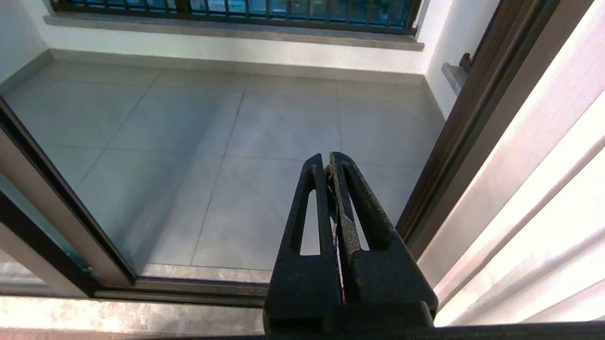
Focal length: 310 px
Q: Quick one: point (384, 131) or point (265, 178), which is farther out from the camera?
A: point (384, 131)
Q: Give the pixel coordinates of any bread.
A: not visible
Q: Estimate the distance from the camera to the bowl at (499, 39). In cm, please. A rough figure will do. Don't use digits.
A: bowl not found
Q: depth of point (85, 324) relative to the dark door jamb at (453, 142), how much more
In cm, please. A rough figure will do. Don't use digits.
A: thirty-nine centimetres
